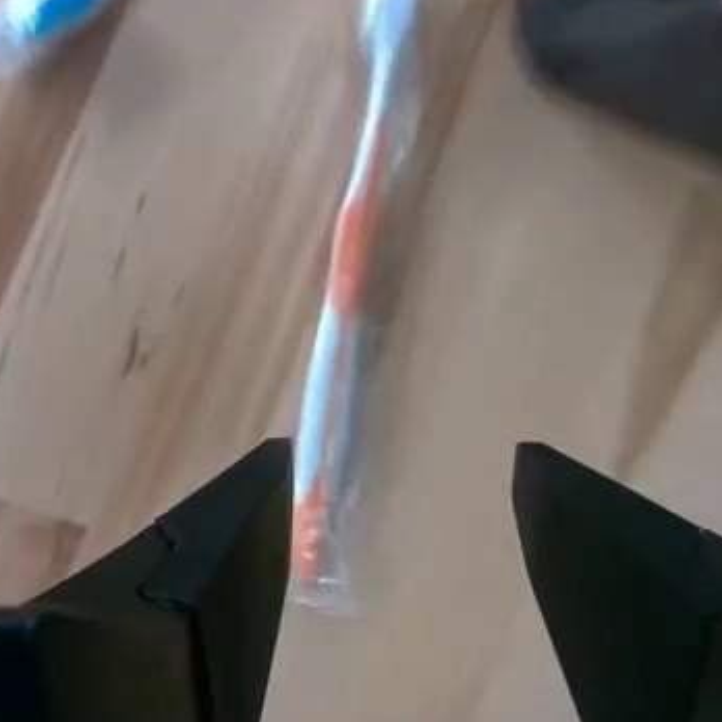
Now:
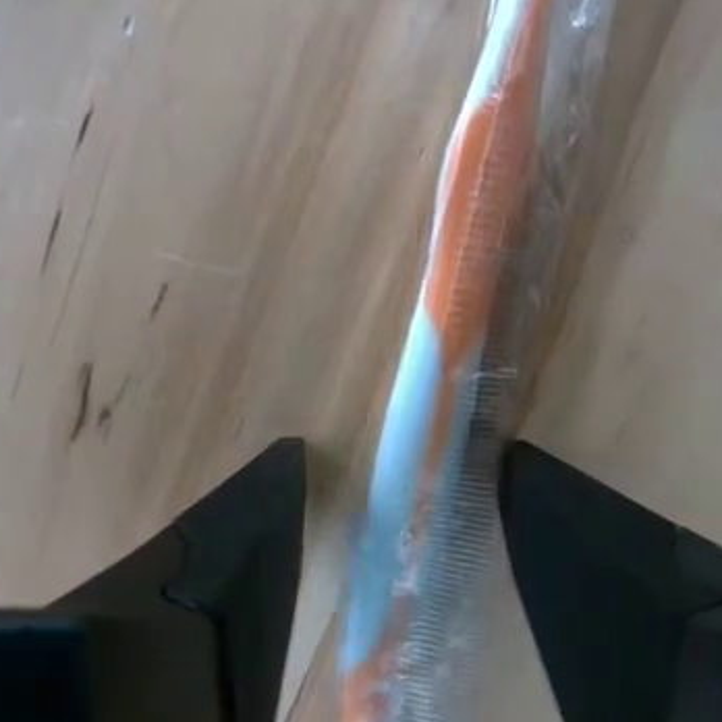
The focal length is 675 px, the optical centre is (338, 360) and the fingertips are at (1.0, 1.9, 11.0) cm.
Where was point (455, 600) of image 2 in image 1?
[350, 463]
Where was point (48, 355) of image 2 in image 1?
[113, 327]
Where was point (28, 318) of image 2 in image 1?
[102, 306]
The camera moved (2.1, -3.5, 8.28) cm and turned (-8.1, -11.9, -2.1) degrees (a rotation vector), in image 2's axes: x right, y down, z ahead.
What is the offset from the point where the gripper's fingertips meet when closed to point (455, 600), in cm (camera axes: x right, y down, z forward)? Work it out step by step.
In image 1: (350, 463)
Lens distortion: small
Without the rotation = (350, 463) rotated by (8.1, 11.9, 2.1) degrees = (490, 371)
Parallax in y = 371 − 600 = -229 px
Pixels from centre = 371 − 360 = 11 px
Depth = (focal length × move down − pixels from centre × move ahead) / parallax = (675 × (-3.5) − 11 × 8.28) / (-229) = (-2362.5 − 91.08) / (-229) = -2453.58 / (-229) = 10.7 cm
Right of the camera = (x − centre x) × depth / focal length = (455 − 338) × 10.7 / 675 = 1.9 cm
Down from the camera = (y − centre y) × depth / focal length = (600 − 360) × 10.7 / 675 = 3.8 cm
From the fingertips = (right, down, depth) − fingertips = (1.9, 3.8, 10.7) − (1.0, 1.9, 11.0) = (0.9, 1.9, -0.3) cm
If I closed now, would that point be between the fingertips? maybe
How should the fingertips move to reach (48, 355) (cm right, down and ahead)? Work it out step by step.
In image 1: (113, 327)
Lens distortion: small
Without the rotation = (113, 327) rotated by (8.1, 11.9, 2.1) degrees = (261, 228)
Parallax in x = 261 − 48 = 213 px
Pixels from centre = 261 − 338 = -77 px
Depth = (focal length × move right − pixels from centre × move ahead) / parallax = (675 × 2.1 − (-77) × 8.28) / 213 = (1417.5 − (-637.56)) / 213 = 2055.06 / 213 = 9.6 cm
Right of the camera = (x − centre x) × depth / focal length = (48 − 338) × 9.6 / 675 = -4.1 cm
Down from the camera = (y − centre y) × depth / focal length = (355 − 360) × 9.6 / 675 = -0.1 cm
From the fingertips = (right, down, depth) − fingertips = (-4.1, -0.1, 9.6) − (1.0, 1.9, 11.0) = (-5.1, -2.0, -1.4) cm
If I closed now, would that point be between the fingertips? no
